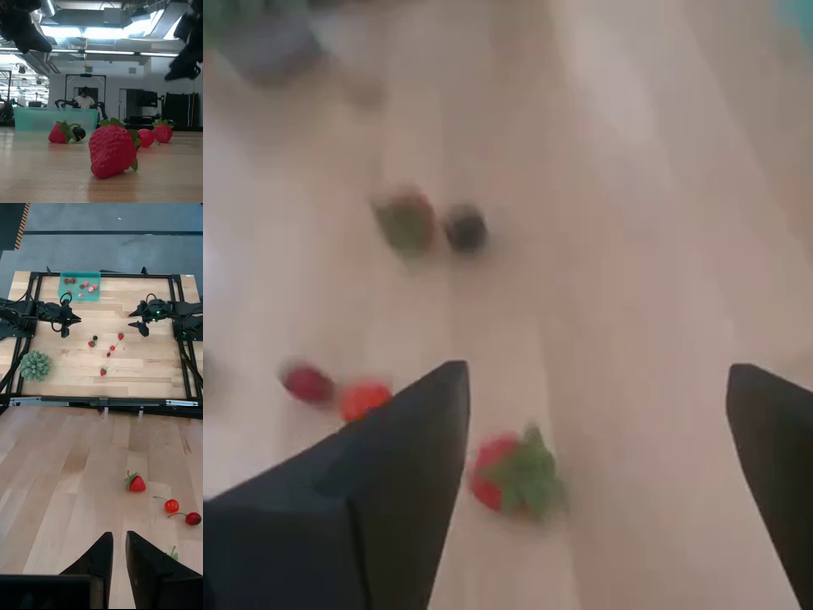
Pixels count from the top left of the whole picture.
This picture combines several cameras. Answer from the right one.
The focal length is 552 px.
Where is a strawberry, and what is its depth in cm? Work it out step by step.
Location: (513, 475)
Opposite edges: (478, 499), (555, 460)
Apparent span = sqrt((555 - 478)^2 + (499 - 460)^2) = 86 px
Physical span: about 3.6 cm
Distance = focal length * physical span / apparent span = 552 * 3.6 / 86 = 23.1 cm
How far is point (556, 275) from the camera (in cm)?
29.9
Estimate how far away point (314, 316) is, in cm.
32.1
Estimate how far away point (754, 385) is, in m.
0.094
